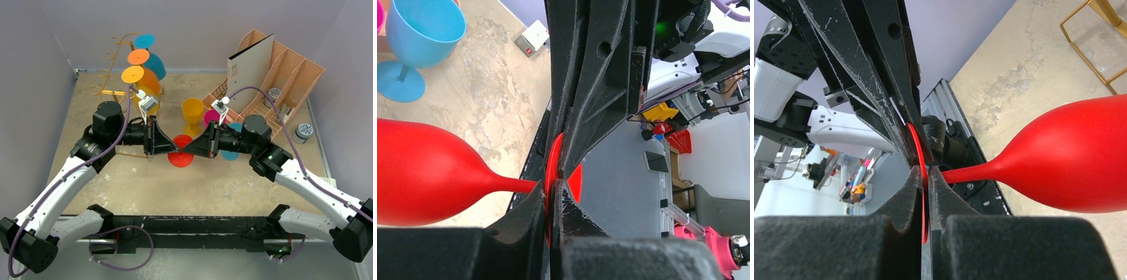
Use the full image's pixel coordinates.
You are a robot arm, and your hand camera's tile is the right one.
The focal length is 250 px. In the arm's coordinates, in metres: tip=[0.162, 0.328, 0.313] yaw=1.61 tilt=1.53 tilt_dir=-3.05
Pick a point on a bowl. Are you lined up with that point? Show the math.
Bowl: at (1097, 158)
Spot straight below the gripper: (1124, 243)
Offset right in the picture ≈ 0.071 m, after correcting for the viewing angle (in raw pixels, the point is left of the landing spot)
Offset up in the picture ≈ -0.006 m, after correcting for the viewing angle (in raw pixels, the point is above the landing spot)
Picture right, in the arm's axes = (cos(yaw), sin(yaw)) = (cos(1.61), sin(1.61)) = (-0.039, 0.999)
Picture up, in the arm's axes = (-sin(yaw), cos(yaw)) = (-0.999, -0.039)
Move = offset right × picture right + offset up × picture up = 0.071 × (-0.039, 0.999) + (-0.006) × (-0.999, -0.039) = (0.003, 0.071) m
Target = tip + move = (0.162, 0.328) + (0.003, 0.071) = (0.165, 0.399) m
Distance to move = √(0.003² + 0.071²) = 0.071 m
Lined up (within 0.02 m)? 0.071 ≥ 0.02, so no
